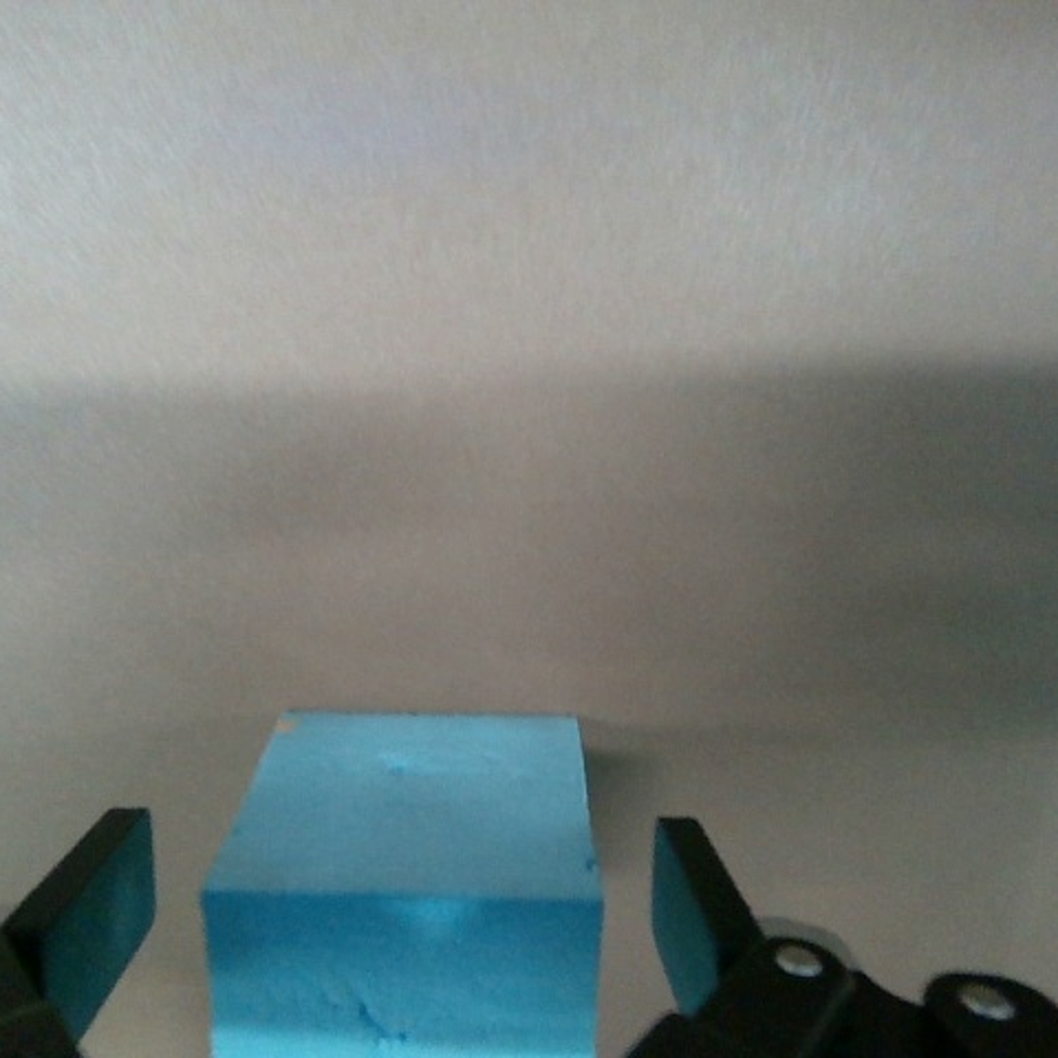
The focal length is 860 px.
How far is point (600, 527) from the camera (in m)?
0.166
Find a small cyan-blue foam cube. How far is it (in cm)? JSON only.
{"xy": [404, 893], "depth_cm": 12.5}
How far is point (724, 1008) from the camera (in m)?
0.093
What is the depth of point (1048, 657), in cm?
17.1
